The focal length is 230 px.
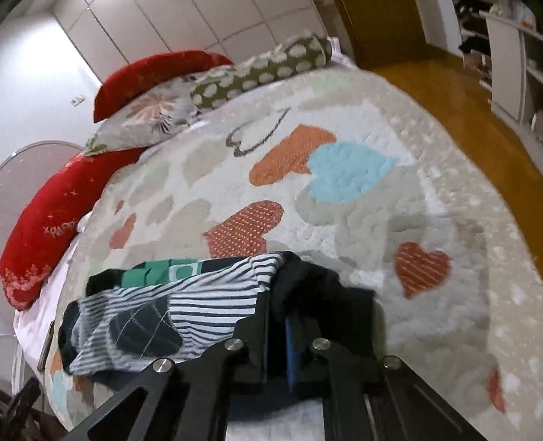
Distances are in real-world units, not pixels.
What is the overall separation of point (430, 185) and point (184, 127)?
64.4 cm

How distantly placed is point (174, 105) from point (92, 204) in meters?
0.442

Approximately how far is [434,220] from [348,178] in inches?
3.61

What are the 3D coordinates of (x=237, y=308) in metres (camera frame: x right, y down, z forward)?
(-0.021, 0.053, 0.133)

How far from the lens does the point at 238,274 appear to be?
0.149 m

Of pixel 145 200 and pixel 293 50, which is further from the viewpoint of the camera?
pixel 293 50

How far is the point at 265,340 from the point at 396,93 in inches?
16.08

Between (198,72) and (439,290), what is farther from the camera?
(198,72)

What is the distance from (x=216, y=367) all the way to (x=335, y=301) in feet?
0.273

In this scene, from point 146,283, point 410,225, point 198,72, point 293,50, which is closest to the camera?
point 410,225

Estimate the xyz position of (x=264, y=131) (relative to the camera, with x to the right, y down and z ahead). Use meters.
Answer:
(-0.010, -0.140, 0.344)

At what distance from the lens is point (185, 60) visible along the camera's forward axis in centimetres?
69.5

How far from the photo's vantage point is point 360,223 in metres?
0.180

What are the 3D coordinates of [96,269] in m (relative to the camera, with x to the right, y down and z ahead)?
(-0.352, 0.091, 0.356)

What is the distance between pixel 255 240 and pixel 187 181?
21.2 cm

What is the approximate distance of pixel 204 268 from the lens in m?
0.187

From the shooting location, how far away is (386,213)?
0.175 metres

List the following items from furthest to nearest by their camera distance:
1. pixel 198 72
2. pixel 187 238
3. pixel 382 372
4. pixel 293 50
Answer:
1. pixel 198 72
2. pixel 293 50
3. pixel 187 238
4. pixel 382 372

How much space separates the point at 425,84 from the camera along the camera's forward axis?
1.297m

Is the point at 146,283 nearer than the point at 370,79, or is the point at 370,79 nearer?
the point at 146,283

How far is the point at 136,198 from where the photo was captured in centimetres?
44.0

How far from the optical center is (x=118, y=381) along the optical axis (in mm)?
155

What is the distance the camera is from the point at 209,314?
5.49 inches
